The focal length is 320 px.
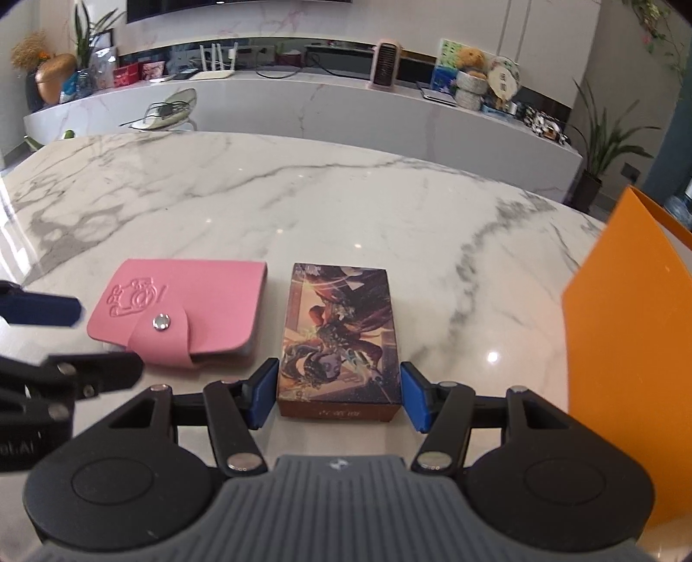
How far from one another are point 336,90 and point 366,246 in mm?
1192

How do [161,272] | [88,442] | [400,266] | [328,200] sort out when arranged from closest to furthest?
[88,442], [161,272], [400,266], [328,200]

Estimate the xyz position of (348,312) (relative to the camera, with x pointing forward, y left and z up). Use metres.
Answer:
(0.149, -0.004, -0.009)

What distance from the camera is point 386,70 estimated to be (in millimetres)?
1058

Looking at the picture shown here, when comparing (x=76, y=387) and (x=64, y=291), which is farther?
(x=64, y=291)

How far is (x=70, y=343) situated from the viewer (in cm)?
15.4

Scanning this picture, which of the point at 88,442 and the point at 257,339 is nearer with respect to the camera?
the point at 88,442

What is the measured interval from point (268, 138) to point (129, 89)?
59.43 inches

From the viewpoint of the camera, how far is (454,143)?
1229 mm

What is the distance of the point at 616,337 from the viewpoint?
0.14 meters

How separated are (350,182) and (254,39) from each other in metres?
1.49

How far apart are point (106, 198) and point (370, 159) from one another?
11.87 inches

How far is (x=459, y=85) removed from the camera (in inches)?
45.12

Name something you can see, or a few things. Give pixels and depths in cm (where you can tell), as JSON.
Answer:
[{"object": "dark illustrated card box", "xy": [339, 341], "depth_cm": 13.8}, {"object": "orange container", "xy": [631, 346]}, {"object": "long white counter", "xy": [346, 104], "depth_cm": 118.0}]

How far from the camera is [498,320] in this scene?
0.691 ft

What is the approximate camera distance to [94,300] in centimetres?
18.0

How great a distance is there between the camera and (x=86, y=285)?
18.7 cm

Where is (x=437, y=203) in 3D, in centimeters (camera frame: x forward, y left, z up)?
(31.0, -9.8, 9.0)
